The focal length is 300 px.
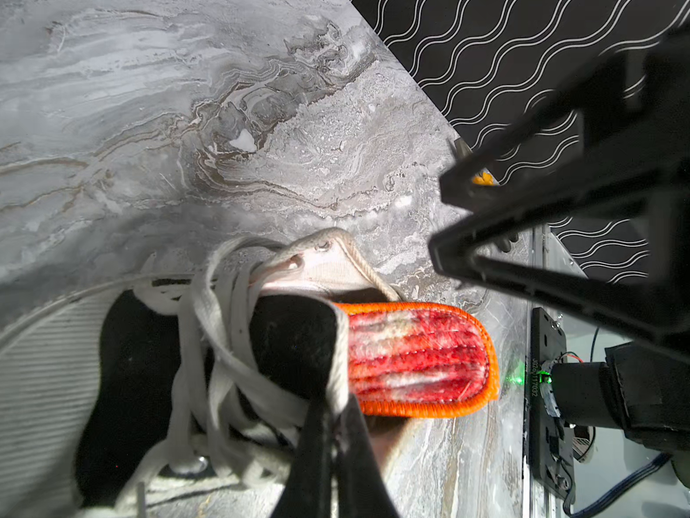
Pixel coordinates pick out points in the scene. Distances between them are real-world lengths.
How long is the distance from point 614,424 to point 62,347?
0.46m

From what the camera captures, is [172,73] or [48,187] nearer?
[48,187]

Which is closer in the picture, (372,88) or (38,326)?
(38,326)

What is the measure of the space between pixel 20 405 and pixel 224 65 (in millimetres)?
241

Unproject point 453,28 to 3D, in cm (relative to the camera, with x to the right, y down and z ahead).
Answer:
(15.2, -30.2, 40.4)

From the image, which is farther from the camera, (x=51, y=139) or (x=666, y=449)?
(x=666, y=449)

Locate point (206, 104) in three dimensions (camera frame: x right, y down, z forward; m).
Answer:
(-0.105, -0.110, 0.217)

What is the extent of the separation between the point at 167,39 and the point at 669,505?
875mm

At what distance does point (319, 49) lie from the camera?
317 millimetres

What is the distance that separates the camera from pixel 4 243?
0.448 ft

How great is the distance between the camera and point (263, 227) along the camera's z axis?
0.717 ft

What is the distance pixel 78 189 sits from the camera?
0.16m

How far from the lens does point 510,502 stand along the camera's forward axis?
11.71 inches

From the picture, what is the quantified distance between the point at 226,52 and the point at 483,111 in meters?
0.39

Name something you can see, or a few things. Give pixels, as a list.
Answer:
- black canvas shoe (141, 360)

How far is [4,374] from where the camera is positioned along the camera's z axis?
0.415ft

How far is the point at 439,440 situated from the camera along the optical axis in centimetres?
26.6

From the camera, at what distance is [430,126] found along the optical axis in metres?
0.41
